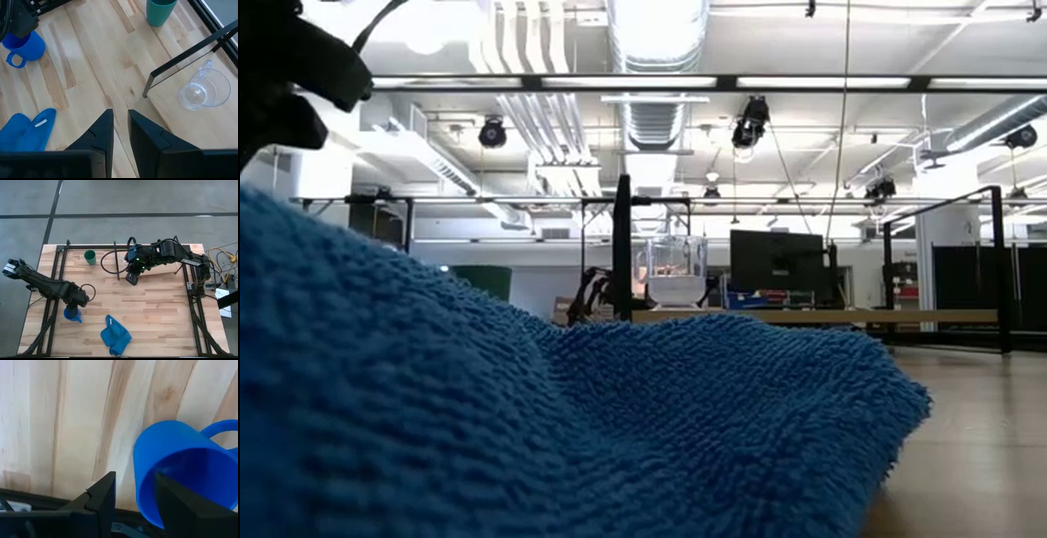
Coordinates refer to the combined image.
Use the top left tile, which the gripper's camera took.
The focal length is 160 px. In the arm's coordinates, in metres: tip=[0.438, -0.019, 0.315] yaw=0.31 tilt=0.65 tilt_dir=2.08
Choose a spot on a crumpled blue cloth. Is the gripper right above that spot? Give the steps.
Crumpled blue cloth: pixel (25, 131)
Spot straight below the gripper: (131, 128)
Offset right in the picture ≈ -0.282 m
Offset up in the picture ≈ -0.007 m
Picture right, in the arm's axes = (cos(yaw), sin(yaw)) = (cos(0.31), sin(0.31)) = (0.952, 0.305)
Picture up, in the arm's axes = (-sin(yaw), cos(yaw)) = (-0.305, 0.952)
Move = offset right · picture right + offset up · picture up = -0.282 · (0.952, 0.305) + (-0.007) · (-0.305, 0.952) = (-0.266, -0.093) m
Target = tip + move = (0.438, -0.019) + (-0.266, -0.093) = (0.172, -0.112) m
Distance to move = √((-0.266)² + (-0.093)²) = 0.282 m
Lined up (within 0.02 m)? 0.282 ≥ 0.02, so no
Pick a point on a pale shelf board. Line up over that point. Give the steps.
Pale shelf board: pixel (189, 128)
Spot straight below the gripper: (131, 128)
Offset right in the picture ≈ 0.129 m
Offset up in the picture ≈ -0.001 m
Picture right, in the arm's axes = (cos(yaw), sin(yaw)) = (cos(0.31), sin(0.31)) = (0.952, 0.305)
Picture up, in the arm's axes = (-sin(yaw), cos(yaw)) = (-0.305, 0.952)
Move = offset right · picture right + offset up · picture up = 0.129 · (0.952, 0.305) + (-0.001) · (-0.305, 0.952) = (0.123, 0.038) m
Target = tip + move = (0.438, -0.019) + (0.123, 0.038) = (0.561, 0.019) m
Distance to move = √(0.123² + 0.038²) = 0.129 m
Already lined up (within 0.02 m)? 0.129 ≥ 0.02, so no
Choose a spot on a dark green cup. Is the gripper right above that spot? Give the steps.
Dark green cup: pixel (160, 11)
Spot straight below the gripper: (131, 128)
Offset right in the picture ≈ 0.083 m
Offset up in the picture ≈ 0.282 m
Picture right, in the arm's axes = (cos(yaw), sin(yaw)) = (cos(0.31), sin(0.31)) = (0.952, 0.305)
Picture up, in the arm's axes = (-sin(yaw), cos(yaw)) = (-0.305, 0.952)
Move = offset right · picture right + offset up · picture up = 0.083 · (0.952, 0.305) + 0.282 · (-0.305, 0.952) = (-0.007, 0.294) m
Target = tip + move = (0.438, -0.019) + (-0.007, 0.294) = (0.431, 0.275) m
Distance to move = √((-0.007)² + 0.294²) = 0.294 m
Lined up (within 0.02 m)? 0.294 ≥ 0.02, so no
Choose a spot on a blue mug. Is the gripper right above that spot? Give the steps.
Blue mug: pixel (25, 47)
Spot straight below the gripper: (131, 128)
Offset right in the picture ≈ -0.265 m
Offset up in the picture ≈ 0.203 m
Picture right, in the arm's axes = (cos(yaw), sin(yaw)) = (cos(0.31), sin(0.31)) = (0.952, 0.305)
Picture up, in the arm's axes = (-sin(yaw), cos(yaw)) = (-0.305, 0.952)
Move = offset right · picture right + offset up · picture up = -0.265 · (0.952, 0.305) + 0.203 · (-0.305, 0.952) = (-0.314, 0.112) m
Target = tip + move = (0.438, -0.019) + (-0.314, 0.112) = (0.124, 0.093) m
Distance to move = √((-0.314)² + 0.112²) = 0.333 m
Lined up (within 0.02 m)? 0.333 ≥ 0.02, so no
